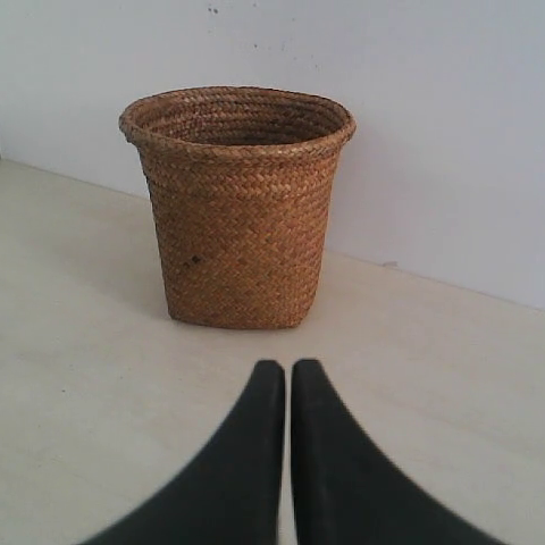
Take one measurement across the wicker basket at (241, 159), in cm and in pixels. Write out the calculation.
Physical span: about 30.9 cm
Opposite edges: (237, 87), (237, 327)
Span in pixels = 327 - 87 = 240 px
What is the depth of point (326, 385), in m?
0.100
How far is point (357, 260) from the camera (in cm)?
81.6
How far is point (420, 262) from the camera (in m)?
0.768
